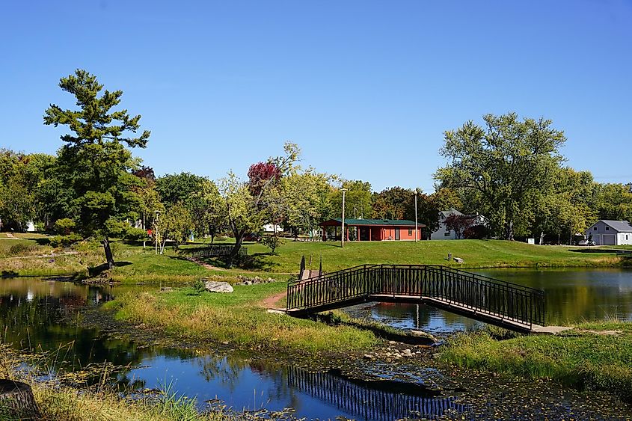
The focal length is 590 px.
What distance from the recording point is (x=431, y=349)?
787 inches

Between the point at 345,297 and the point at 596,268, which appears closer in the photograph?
the point at 345,297

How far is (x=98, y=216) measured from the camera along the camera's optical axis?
1898 inches

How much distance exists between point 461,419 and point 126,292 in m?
28.6

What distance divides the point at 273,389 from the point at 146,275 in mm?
33656

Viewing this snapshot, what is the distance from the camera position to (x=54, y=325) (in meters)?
25.8

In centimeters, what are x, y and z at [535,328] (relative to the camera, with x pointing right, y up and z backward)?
(715, -386, -1922)

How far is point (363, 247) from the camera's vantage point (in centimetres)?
6600

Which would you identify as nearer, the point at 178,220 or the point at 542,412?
the point at 542,412

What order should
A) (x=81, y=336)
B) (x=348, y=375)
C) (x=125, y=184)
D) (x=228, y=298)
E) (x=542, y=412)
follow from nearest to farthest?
(x=542, y=412)
(x=348, y=375)
(x=81, y=336)
(x=228, y=298)
(x=125, y=184)

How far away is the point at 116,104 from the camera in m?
47.1

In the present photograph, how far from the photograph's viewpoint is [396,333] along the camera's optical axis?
2273 cm

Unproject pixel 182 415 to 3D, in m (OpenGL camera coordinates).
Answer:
(-2.55, -3.91, -11.23)

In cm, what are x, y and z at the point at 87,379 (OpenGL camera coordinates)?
(-630, -465, -1620)

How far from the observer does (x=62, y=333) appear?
78.6 ft

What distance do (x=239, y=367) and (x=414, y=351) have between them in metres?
5.88

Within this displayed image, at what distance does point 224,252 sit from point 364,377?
1654 inches

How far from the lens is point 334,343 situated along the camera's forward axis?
65.7 ft

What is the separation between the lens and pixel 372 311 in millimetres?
30250

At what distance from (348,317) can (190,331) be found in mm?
7212

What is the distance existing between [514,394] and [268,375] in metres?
6.79

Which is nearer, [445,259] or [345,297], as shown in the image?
[345,297]

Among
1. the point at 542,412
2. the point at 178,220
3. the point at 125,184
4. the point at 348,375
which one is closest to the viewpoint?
the point at 542,412
